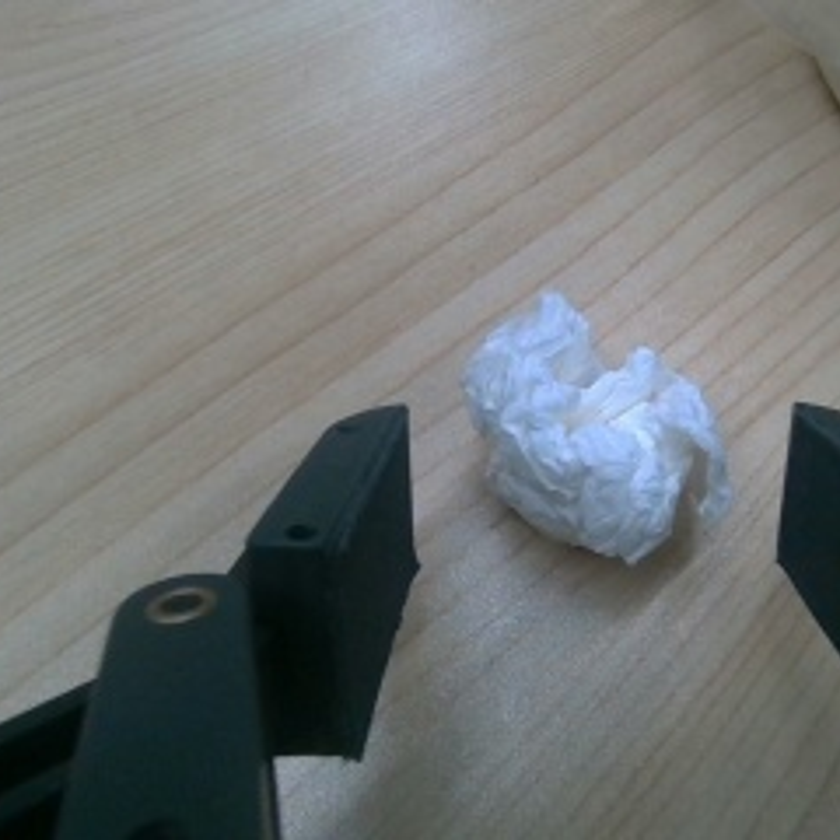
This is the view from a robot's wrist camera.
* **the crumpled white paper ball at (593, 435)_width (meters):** 0.03
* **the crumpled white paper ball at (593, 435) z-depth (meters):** 0.09
